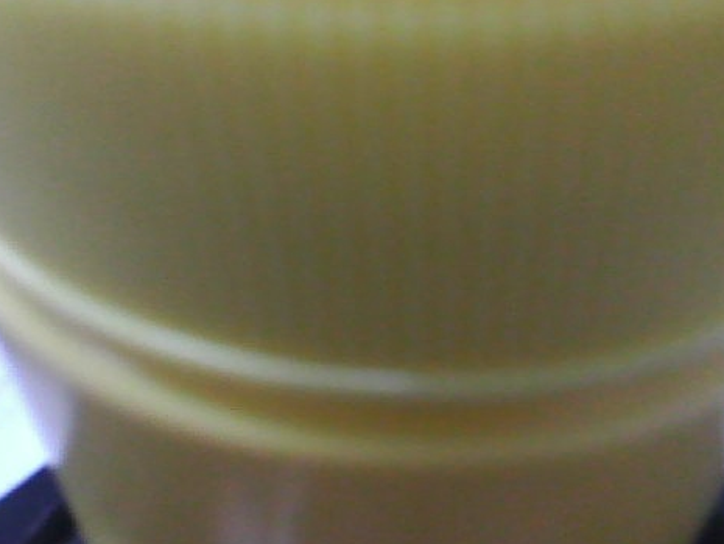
(1) Report the depth value at the surface at (257, 47).
[A] 0.021 m
[B] 0.039 m
[C] 0.131 m
[D] 0.072 m
Solution: C
(2) What distance is the surface at (265, 212) from the camera at?
[A] 0.140 m
[B] 0.226 m
Solution: A
(3) How far away does the surface at (450, 381) sit from the point where this was shot?
[A] 0.043 m
[B] 0.143 m
[C] 0.261 m
[D] 0.079 m
Solution: B
(4) How far apart, point to point, are the surface at (265, 212) and the surface at (386, 119)?
[A] 0.054 m
[B] 0.008 m
[C] 0.015 m
[D] 0.028 m
Solution: D
